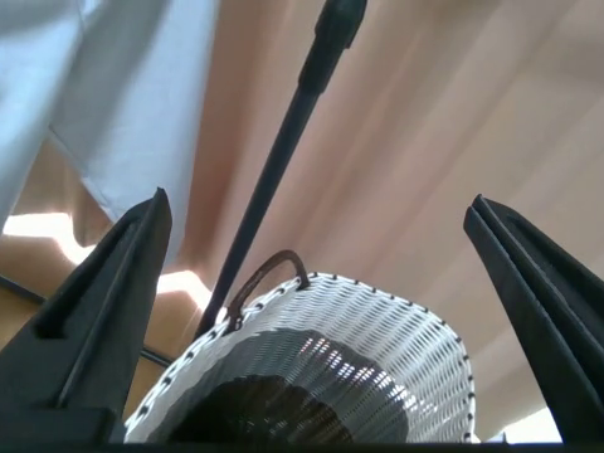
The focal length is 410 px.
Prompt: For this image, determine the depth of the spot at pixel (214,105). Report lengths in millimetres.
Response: The camera is 634 millimetres from the spot at pixel (214,105).

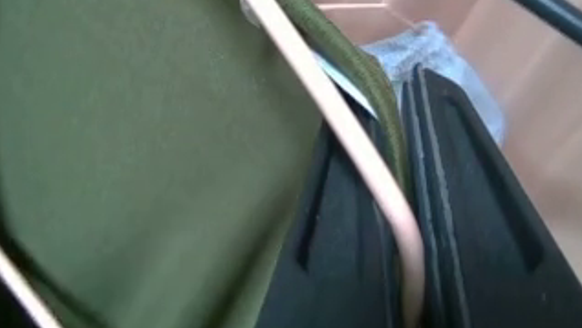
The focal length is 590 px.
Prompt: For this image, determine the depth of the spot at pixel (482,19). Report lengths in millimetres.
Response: The camera is 621 millimetres from the spot at pixel (482,19).

